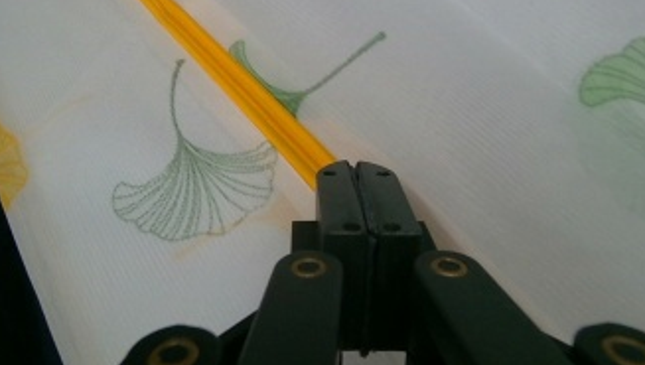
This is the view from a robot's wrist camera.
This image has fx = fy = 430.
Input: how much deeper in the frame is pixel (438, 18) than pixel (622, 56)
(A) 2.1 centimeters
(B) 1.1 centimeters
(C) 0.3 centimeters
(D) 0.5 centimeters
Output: A
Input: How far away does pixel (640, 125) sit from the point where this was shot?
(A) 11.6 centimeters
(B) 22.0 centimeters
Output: A
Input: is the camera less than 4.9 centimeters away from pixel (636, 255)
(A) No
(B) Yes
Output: A
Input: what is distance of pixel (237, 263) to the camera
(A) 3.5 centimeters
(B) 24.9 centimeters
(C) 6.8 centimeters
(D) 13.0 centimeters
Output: D
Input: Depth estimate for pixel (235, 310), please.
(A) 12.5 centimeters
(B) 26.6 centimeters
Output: A
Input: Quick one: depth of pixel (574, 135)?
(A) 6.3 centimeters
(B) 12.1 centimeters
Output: B
